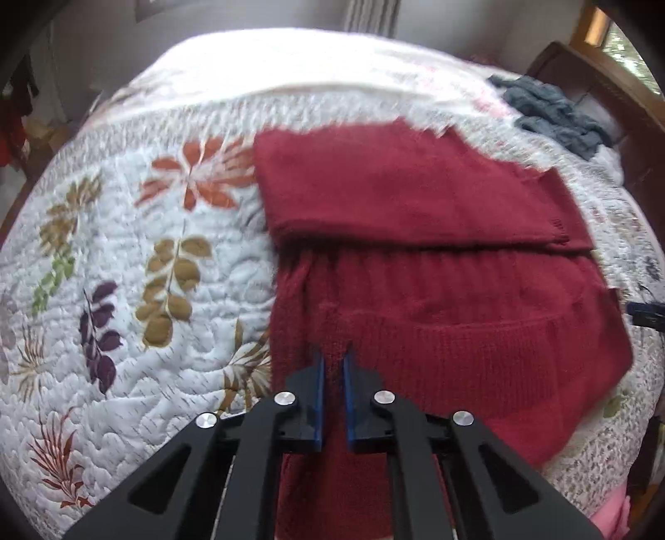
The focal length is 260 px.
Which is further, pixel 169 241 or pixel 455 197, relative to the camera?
pixel 455 197

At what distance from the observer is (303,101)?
1.151 feet

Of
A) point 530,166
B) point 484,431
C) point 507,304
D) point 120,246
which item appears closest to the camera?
point 484,431

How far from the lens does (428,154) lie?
0.290m

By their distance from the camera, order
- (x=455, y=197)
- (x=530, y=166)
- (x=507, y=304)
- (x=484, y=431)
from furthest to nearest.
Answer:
(x=530, y=166)
(x=455, y=197)
(x=507, y=304)
(x=484, y=431)

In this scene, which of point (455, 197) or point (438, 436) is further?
point (455, 197)

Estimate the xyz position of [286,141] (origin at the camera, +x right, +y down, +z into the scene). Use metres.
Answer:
(-0.049, -0.148, 0.237)

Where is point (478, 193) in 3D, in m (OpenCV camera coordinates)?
(0.166, -0.102, 0.245)

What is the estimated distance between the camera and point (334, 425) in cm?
13.0

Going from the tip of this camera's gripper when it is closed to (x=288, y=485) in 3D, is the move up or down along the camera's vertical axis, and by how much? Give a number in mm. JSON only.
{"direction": "down", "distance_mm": 84}

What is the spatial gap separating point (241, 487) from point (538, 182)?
1.712ft

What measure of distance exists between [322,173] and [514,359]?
9.19 inches

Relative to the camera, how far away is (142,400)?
111 millimetres

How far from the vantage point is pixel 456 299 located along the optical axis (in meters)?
0.184

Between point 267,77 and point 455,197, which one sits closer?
point 455,197

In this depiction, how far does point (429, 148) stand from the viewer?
301mm

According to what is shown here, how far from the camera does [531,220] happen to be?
245mm

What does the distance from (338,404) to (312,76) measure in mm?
588

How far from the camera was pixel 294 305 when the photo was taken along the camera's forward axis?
6.23 inches

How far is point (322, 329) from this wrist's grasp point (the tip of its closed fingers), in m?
0.024

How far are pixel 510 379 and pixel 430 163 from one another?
243mm

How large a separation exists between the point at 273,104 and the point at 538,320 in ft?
1.547

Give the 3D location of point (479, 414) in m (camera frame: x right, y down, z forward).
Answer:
(0.104, 0.094, 0.142)

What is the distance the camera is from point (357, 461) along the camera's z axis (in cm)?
12.3

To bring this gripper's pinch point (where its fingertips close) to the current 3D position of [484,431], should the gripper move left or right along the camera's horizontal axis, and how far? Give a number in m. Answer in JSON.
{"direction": "right", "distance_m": 0.046}

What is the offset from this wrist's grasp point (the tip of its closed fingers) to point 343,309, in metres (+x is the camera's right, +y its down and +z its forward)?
(0.007, -0.018, 0.032)

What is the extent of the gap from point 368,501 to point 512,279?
0.224 metres
